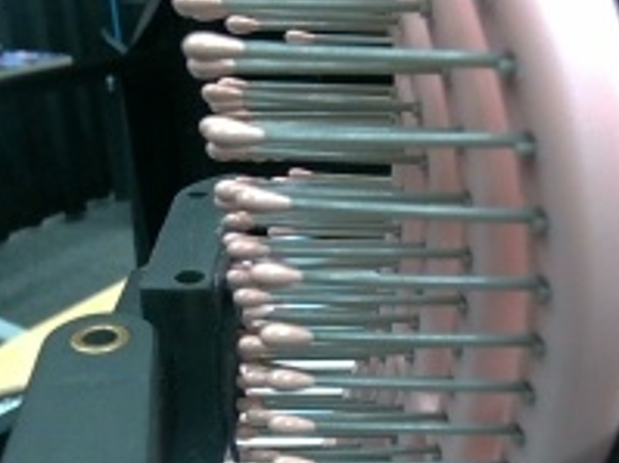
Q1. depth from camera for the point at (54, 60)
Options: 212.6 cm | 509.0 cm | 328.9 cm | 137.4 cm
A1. 137.4 cm

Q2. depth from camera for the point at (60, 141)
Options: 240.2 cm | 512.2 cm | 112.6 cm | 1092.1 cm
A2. 240.2 cm

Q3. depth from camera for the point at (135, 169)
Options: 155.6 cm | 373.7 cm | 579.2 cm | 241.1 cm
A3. 155.6 cm

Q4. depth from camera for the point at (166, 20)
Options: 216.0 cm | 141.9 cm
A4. 141.9 cm

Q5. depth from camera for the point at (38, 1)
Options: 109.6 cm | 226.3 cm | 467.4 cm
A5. 226.3 cm

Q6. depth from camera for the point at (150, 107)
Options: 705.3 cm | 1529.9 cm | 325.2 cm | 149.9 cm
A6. 149.9 cm

